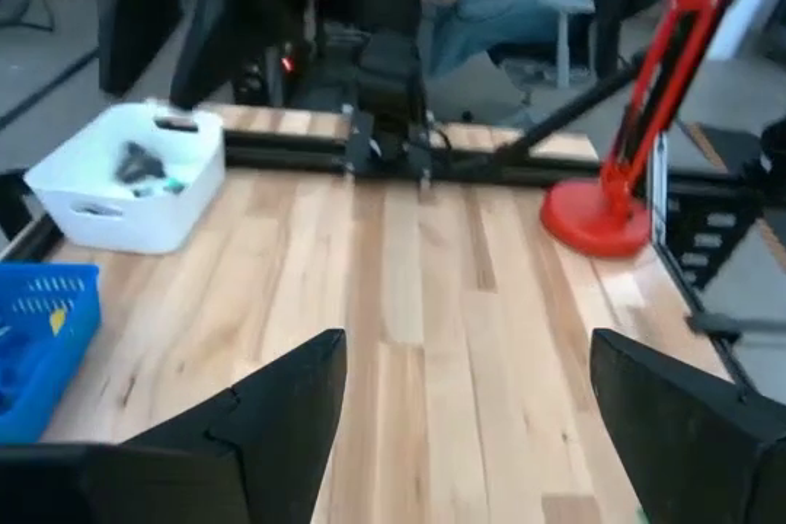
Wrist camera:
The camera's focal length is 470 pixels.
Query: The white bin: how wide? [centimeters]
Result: 22
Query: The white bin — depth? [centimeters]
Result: 48
